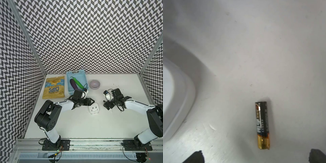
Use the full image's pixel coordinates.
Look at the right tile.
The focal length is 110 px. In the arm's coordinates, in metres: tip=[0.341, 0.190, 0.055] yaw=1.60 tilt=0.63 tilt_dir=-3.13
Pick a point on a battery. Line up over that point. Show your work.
Battery: pixel (262, 124)
Spot straight below the gripper: (248, 139)
Gap right in the image ≈ 0.017 m
Gap up in the image ≈ 0.018 m
Image right, in the arm's axes = (cos(yaw), sin(yaw)) = (cos(1.60), sin(1.60)) = (-0.029, 1.000)
Image up, in the arm's axes = (-sin(yaw), cos(yaw)) = (-1.000, -0.029)
Move = gap right × image right + gap up × image up = 0.017 × (-0.029, 1.000) + 0.018 × (-1.000, -0.029) = (-0.018, 0.016) m
Goal = tip + move = (0.341, 0.190) + (-0.018, 0.016) = (0.323, 0.206) m
Length of the move = √((-0.018)² + 0.016²) = 0.024 m
Lined up already (within 0.02 m)? 0.024 ≥ 0.02, so no
